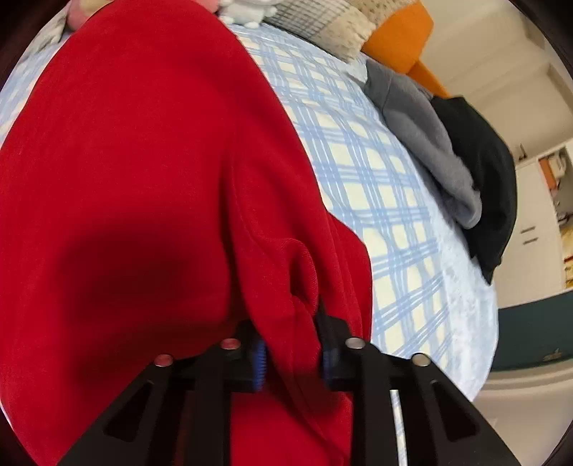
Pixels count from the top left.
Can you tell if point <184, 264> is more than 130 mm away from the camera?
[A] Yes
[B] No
B
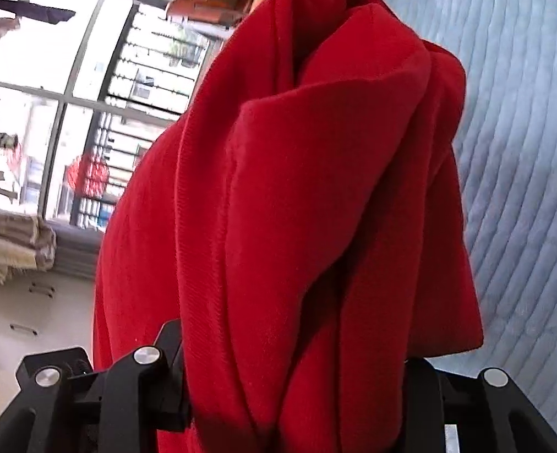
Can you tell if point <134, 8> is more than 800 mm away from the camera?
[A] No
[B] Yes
B
